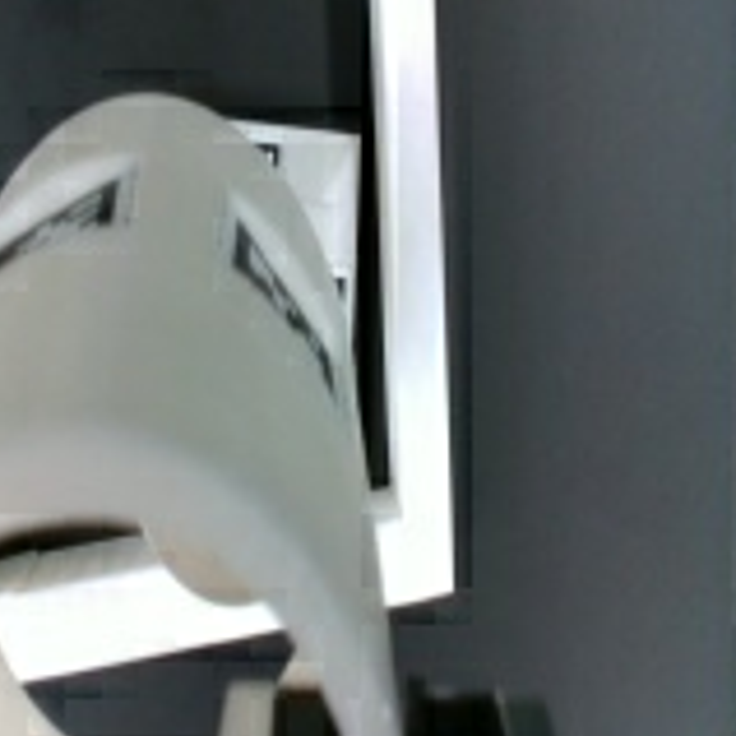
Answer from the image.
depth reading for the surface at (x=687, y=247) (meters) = 0.33
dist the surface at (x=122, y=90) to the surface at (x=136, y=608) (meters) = 0.12
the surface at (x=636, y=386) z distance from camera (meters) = 0.34
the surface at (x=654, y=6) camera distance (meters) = 0.32
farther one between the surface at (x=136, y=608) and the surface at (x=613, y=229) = surface at (x=613, y=229)
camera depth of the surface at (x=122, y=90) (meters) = 0.29
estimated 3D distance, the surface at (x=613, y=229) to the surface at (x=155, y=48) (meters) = 0.20
